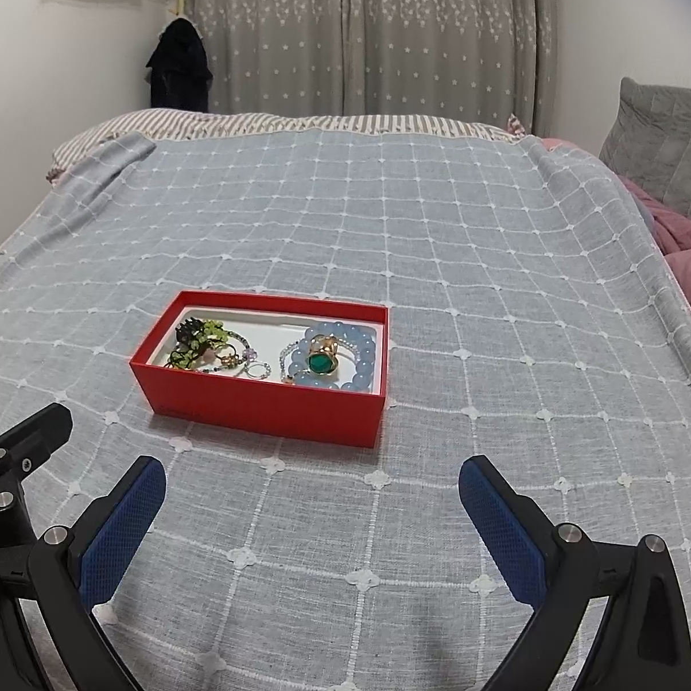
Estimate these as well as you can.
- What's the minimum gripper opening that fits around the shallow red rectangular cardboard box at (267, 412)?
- Maybe 111 millimeters.
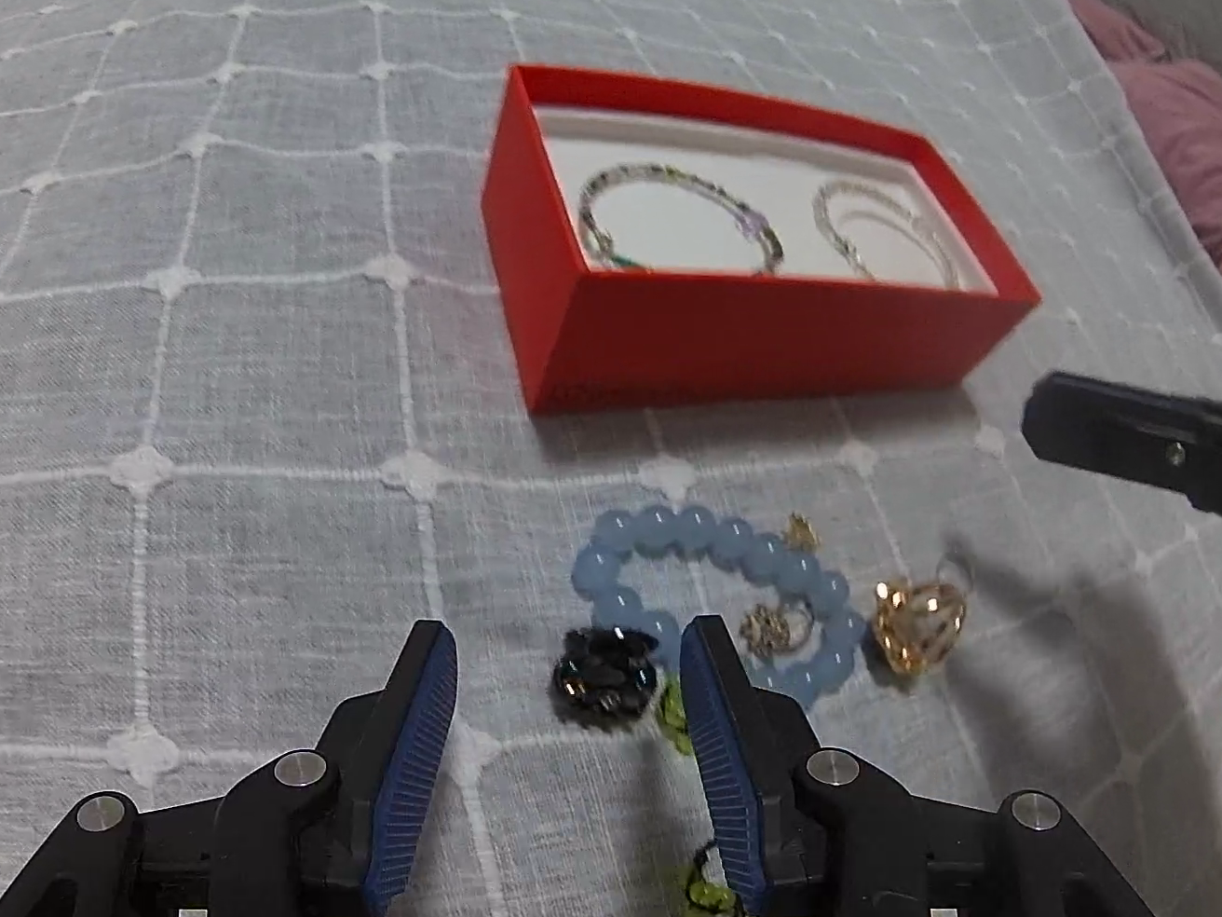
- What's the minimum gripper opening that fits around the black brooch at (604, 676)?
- Maybe 24 millimeters.
